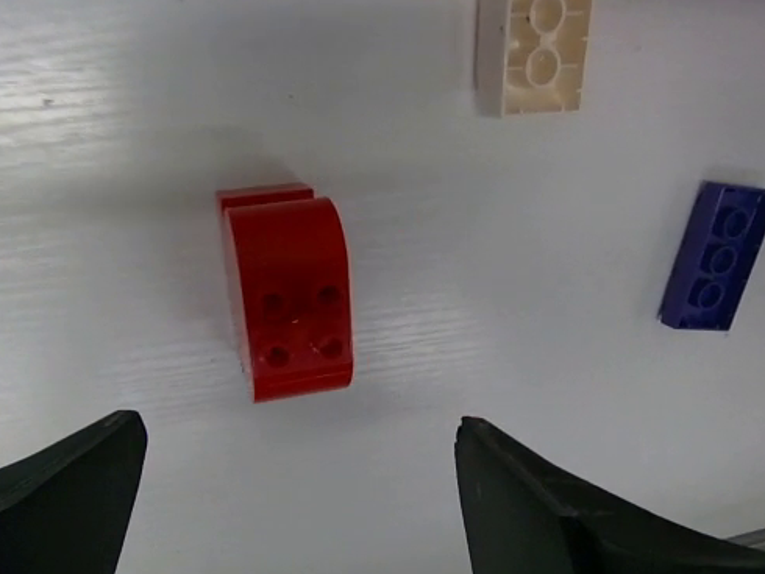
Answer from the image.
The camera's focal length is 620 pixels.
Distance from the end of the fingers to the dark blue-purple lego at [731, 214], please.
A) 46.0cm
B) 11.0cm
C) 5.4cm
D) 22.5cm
D
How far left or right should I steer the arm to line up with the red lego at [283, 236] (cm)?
Left 0.4cm
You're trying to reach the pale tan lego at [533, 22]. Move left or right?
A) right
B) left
A
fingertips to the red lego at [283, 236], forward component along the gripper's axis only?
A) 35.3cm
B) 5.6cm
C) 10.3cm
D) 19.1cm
B
